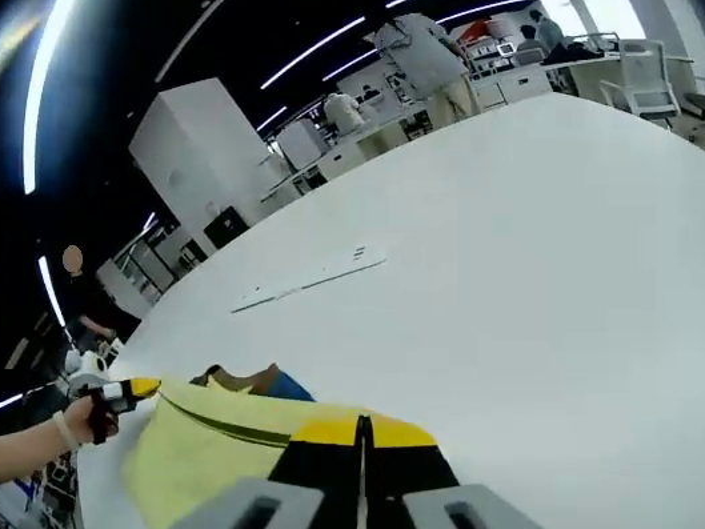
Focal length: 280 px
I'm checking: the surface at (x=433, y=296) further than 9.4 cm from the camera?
Yes.

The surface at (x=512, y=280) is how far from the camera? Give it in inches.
About 6.7 in.

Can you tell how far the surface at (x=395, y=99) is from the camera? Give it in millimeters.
About 1799 mm.

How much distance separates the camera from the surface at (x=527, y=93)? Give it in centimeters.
About 139.6 cm.

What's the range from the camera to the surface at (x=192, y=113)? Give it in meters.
About 2.253 m.

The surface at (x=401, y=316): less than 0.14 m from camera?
No.

